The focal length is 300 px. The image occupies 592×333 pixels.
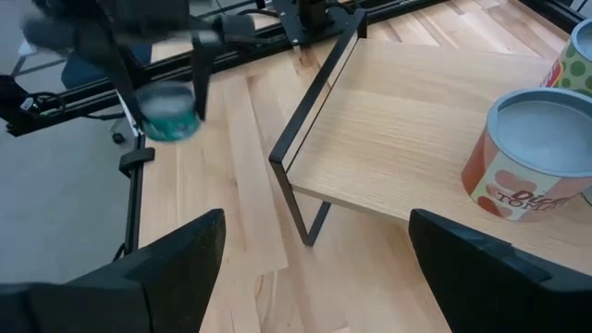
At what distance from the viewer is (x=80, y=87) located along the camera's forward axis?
59.4 cm

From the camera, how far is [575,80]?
198 millimetres

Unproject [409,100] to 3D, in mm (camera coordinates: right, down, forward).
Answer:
(105, -61, 270)

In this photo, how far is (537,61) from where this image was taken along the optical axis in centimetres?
26.7

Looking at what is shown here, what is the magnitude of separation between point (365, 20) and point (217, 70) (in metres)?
0.360

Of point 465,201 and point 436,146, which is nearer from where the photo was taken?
point 465,201

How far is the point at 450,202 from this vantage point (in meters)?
0.212

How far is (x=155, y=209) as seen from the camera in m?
0.434

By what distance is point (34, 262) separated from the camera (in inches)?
54.63

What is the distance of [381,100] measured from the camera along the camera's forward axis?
0.276m

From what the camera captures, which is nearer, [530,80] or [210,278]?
[210,278]

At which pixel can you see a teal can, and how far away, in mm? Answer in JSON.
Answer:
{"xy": [171, 117], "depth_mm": 297}

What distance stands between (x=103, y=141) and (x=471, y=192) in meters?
2.021

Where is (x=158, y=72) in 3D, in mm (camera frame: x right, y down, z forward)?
(-275, -195, 607)

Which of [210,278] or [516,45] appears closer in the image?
[210,278]

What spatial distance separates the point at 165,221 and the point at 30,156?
200.7 centimetres

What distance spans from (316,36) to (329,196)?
0.430 meters

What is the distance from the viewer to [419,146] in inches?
9.54
